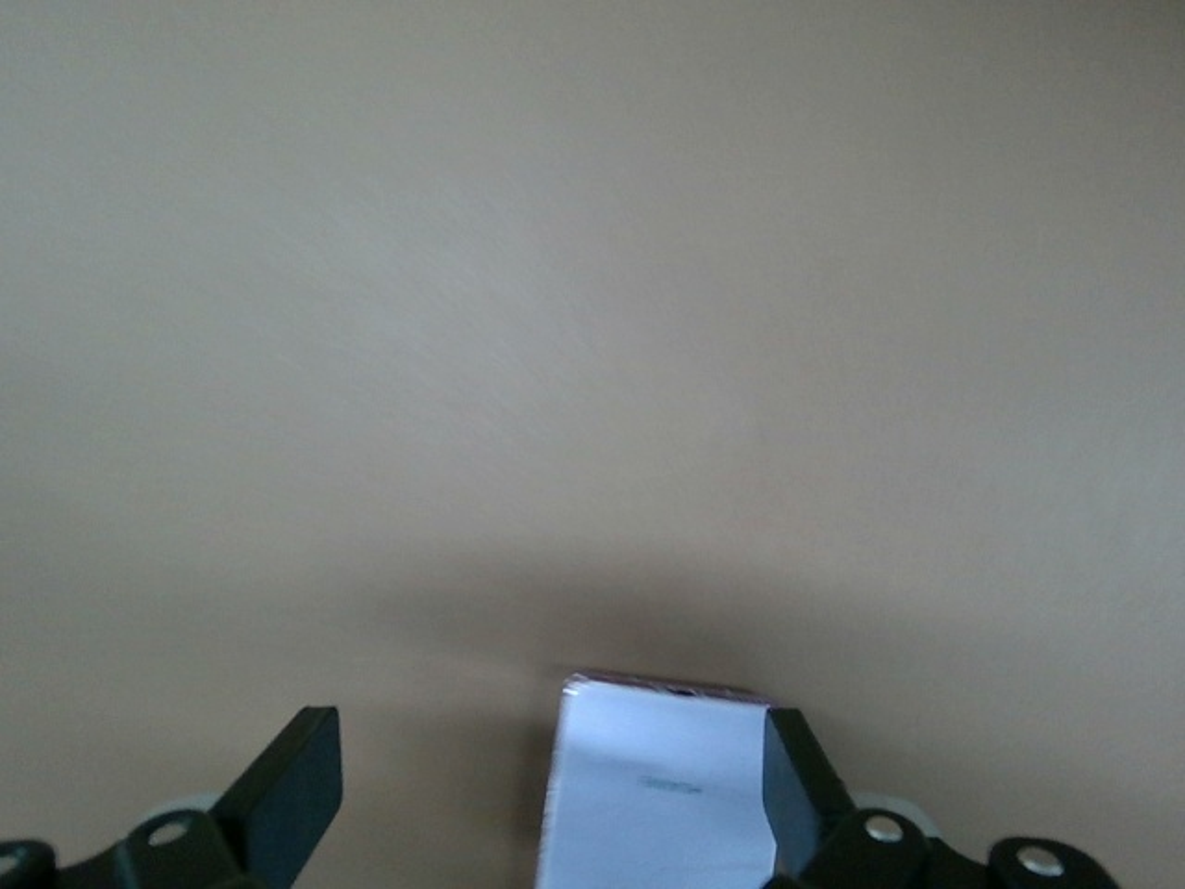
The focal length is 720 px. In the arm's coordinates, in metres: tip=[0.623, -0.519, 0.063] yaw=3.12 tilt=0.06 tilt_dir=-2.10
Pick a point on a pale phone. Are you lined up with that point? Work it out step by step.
Pale phone: at (658, 789)
Where the gripper would land: (561, 634)
Error right in the picture: about 0.028 m
Error up in the picture: about -0.032 m
Picture right, in the arm's axes = (cos(yaw), sin(yaw)) = (cos(3.12), sin(3.12)) = (-1.000, 0.022)
Picture up, in the arm's axes = (-sin(yaw), cos(yaw)) = (-0.022, -1.000)
Move = error right * picture right + error up * picture up = 0.028 * (-1.000, 0.022) + (-0.032) * (-0.022, -1.000) = (-0.027, 0.033) m
Goal = tip + move = (0.623, -0.519) + (-0.027, 0.033) = (0.596, -0.486) m
Distance to move = sqrt((-0.027)^2 + 0.033^2) = 0.043 m
Lined up (within 0.02 m)? 0.043 >= 0.02, so no
